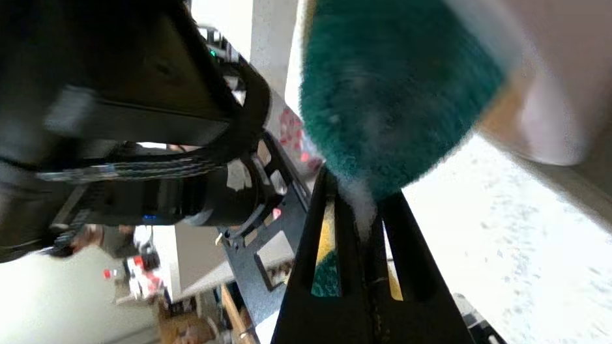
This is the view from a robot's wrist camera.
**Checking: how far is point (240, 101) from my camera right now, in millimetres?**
138 millimetres

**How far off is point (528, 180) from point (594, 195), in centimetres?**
2.8 centimetres

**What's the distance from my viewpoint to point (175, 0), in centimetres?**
13.9 centimetres

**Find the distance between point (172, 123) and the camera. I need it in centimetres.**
12.2 centimetres

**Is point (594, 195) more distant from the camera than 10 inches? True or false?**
false

